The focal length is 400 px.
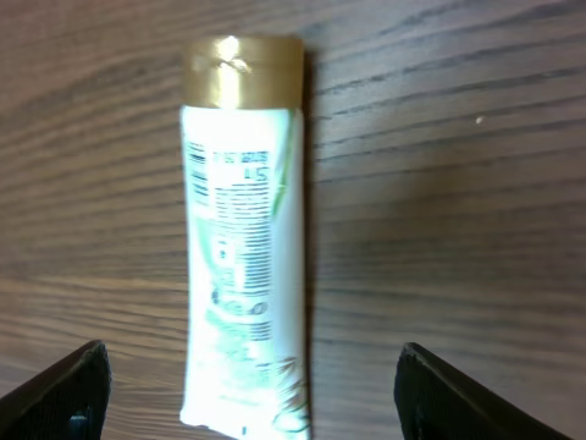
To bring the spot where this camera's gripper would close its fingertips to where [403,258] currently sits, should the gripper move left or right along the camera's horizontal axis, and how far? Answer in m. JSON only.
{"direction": "right", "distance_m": 0.060}

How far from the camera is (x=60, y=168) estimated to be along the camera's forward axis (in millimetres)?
218

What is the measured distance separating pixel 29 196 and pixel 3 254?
0.053m

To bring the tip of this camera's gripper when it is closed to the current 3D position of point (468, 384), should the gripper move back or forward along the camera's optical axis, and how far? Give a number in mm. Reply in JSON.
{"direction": "back", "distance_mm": 19}

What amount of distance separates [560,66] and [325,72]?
0.285 ft

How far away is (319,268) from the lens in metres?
0.197

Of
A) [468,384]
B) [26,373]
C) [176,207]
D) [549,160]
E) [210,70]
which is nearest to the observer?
[468,384]

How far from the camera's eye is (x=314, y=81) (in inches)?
6.94

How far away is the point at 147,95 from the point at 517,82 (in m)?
0.164

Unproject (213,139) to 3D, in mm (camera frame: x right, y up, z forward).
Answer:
(-30, 30, 148)

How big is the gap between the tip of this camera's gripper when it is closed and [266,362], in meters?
0.096

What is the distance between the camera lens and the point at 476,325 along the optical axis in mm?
187

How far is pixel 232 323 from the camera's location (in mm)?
175

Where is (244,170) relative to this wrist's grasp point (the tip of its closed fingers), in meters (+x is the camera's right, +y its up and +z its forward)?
(-0.008, 0.053, 0.057)

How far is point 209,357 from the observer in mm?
187

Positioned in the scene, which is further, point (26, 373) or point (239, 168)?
point (26, 373)

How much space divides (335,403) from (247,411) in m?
0.048

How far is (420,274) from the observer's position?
0.187 metres

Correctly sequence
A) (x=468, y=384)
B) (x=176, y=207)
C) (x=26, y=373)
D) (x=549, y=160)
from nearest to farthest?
1. (x=468, y=384)
2. (x=549, y=160)
3. (x=176, y=207)
4. (x=26, y=373)

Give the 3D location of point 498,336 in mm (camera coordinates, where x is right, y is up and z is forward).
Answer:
(90, -52, 186)

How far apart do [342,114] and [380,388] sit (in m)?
0.136

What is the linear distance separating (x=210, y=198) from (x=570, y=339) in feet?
0.531

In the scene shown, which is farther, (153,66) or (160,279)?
(160,279)

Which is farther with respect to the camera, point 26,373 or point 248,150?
point 26,373

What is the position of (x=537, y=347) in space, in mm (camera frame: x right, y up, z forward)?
(105, -55, 183)

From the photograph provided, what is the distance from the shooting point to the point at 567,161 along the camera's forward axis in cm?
16.3

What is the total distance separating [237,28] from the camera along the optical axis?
7.01 inches
